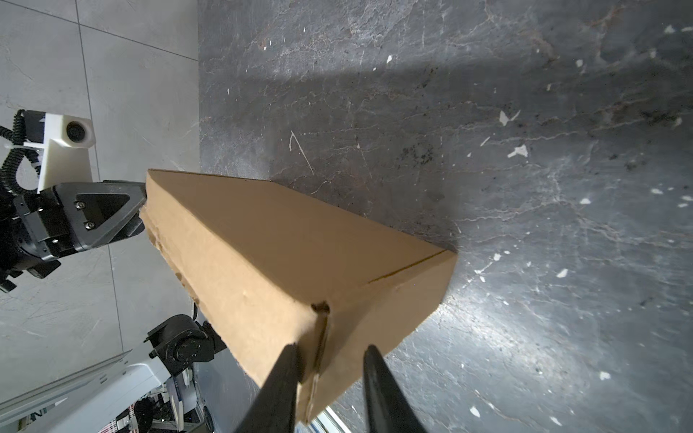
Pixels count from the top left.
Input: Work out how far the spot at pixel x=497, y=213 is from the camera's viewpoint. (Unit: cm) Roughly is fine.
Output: 18
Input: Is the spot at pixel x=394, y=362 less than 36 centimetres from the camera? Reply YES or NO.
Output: YES.
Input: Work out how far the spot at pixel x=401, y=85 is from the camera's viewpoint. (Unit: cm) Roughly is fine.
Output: 22
